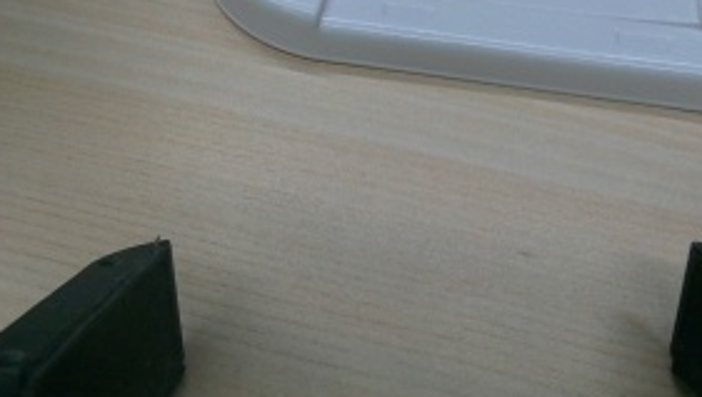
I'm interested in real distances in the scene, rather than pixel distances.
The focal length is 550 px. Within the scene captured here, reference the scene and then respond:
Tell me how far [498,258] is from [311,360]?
4.2cm

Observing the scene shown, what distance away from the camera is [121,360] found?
67 mm

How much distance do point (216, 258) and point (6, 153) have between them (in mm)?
57

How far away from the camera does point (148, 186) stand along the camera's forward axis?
0.392 ft

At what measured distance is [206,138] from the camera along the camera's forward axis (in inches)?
4.93

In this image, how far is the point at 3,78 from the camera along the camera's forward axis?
0.14 meters

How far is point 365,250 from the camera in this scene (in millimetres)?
109

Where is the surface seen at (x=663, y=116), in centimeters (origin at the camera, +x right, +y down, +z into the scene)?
(7.2, -1.9, 12.3)

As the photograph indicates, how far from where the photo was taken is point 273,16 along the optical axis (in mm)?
133

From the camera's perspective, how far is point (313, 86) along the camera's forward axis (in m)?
0.13

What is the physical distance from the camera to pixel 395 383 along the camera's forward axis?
0.312 ft

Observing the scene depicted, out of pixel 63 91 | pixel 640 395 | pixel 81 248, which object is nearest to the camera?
pixel 640 395

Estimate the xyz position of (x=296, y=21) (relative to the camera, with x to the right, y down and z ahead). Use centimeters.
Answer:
(-1.3, -4.2, 13.1)

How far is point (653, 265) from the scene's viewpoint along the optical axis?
10.4 cm

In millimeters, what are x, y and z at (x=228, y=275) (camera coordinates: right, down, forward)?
(-24, 15, 108)

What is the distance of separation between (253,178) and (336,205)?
0.02 metres

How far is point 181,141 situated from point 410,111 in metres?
0.05

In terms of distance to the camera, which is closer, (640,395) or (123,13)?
(640,395)

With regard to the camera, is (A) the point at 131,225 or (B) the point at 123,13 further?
(B) the point at 123,13

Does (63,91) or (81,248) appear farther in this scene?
(63,91)

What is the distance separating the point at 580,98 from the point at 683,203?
0.03m

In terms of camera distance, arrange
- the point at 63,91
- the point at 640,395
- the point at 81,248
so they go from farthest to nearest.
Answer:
the point at 63,91 → the point at 81,248 → the point at 640,395
